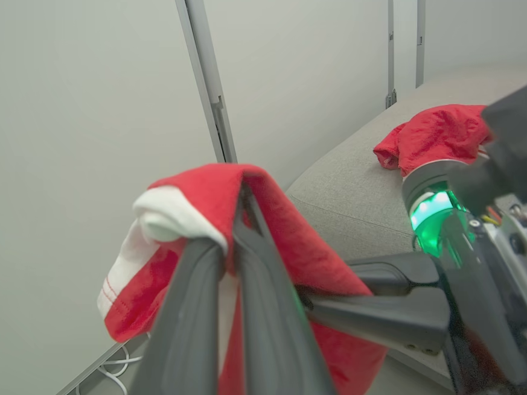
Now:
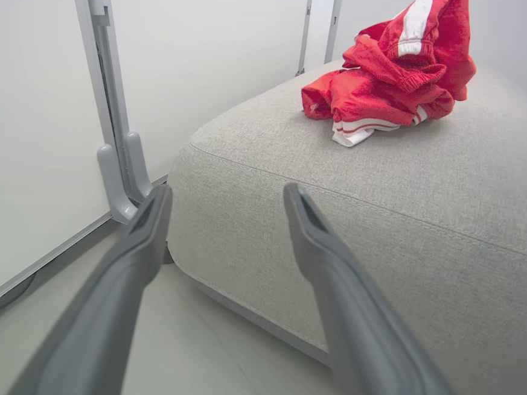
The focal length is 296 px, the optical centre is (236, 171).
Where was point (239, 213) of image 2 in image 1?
[332, 248]
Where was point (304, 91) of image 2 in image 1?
[375, 151]
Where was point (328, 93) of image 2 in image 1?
[396, 149]
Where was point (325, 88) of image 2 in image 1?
[393, 145]
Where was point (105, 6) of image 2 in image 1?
[219, 96]
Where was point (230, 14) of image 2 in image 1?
[313, 68]
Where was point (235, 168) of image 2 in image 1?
[326, 215]
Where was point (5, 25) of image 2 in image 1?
[164, 128]
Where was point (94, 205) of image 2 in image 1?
hidden
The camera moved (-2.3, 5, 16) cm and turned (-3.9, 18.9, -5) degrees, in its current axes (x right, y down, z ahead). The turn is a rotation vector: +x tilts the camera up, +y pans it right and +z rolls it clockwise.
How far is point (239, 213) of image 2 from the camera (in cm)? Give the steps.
Same point in image 1: (332, 248)
Lens distortion: small
Without the rotation = (332, 248) rotated by (3.9, -18.9, 5) degrees = (225, 227)
Parallax in x = 225 − 239 = -14 px
Pixels from centre = 225 − 236 = -11 px
Depth = (focal length × move right − pixels from centre × move ahead) / parallax = (296 × (-2.3) − (-11) × 16) / (-14) = (-680.8 − (-176)) / (-14) = -504.8 / (-14) = 36.1 cm
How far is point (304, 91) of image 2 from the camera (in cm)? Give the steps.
Same point in image 1: (375, 151)
Lens distortion: small
Without the rotation = (375, 151) rotated by (3.9, -18.9, 5) degrees = (271, 140)
Parallax in y = 140 − 91 = 49 px
Pixels from centre = 140 − 171 = -31 px
Depth = (focal length × move down − pixels from centre × move ahead) / parallax = (296 × 5 − (-31) × 16) / 49 = (1480 − (-496)) / 49 = 1976 / 49 = 40.3 cm
